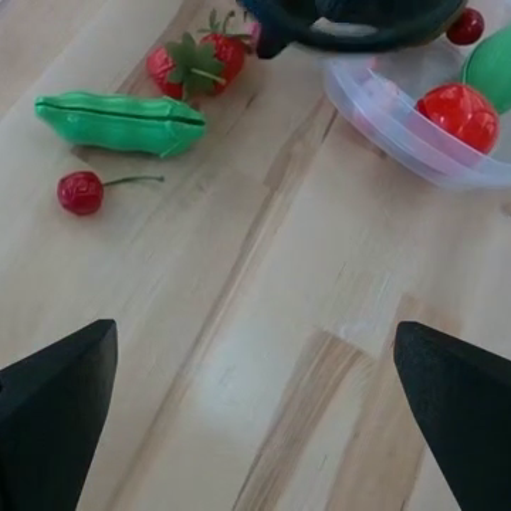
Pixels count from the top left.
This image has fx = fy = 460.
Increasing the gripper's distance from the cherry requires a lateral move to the right.
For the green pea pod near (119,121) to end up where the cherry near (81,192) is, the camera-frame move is 0.7 inches left, 1.6 inches down and 0.3 inches back.
